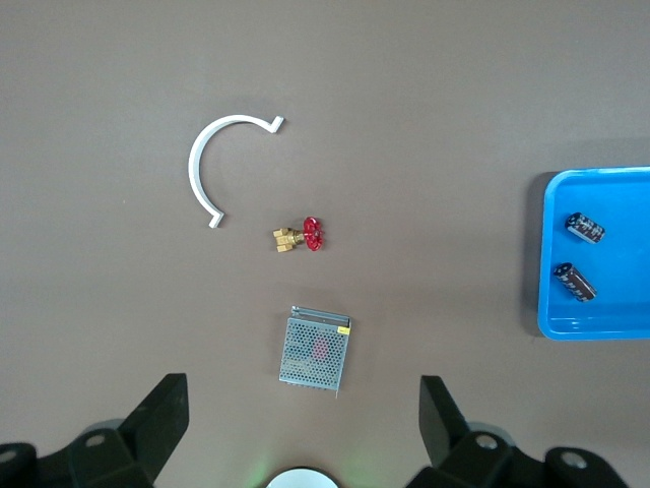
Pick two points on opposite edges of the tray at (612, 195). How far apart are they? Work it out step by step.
Real size ≈ 26.1 cm
Opposite edges: (594, 169), (594, 339)
Size in the image = 339 - 169 = 170 px
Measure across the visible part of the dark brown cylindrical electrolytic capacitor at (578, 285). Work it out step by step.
Real size ≈ 7.2 cm
Opposite edges: (559, 265), (591, 299)
Size in the image = sqrt((591 - 559)^2 + (299 - 265)^2) = 47 px
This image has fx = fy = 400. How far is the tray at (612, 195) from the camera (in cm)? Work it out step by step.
Depth = focal length * real size / size in the image = 400 * 26.1 / 170 = 61.4 cm
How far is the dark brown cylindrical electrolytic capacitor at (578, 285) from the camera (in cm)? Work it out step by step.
Depth = focal length * real size / size in the image = 400 * 7.2 / 47 = 61.3 cm
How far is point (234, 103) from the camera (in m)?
0.60
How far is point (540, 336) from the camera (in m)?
0.64
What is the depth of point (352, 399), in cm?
67.5
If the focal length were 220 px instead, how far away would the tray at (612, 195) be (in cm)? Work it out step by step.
Depth = focal length * real size / size in the image = 220 * 26.1 / 170 = 33.8 cm
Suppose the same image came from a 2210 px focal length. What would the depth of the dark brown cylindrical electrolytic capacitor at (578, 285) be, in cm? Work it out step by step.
Depth = focal length * real size / size in the image = 2210 * 7.2 / 47 = 338.6 cm
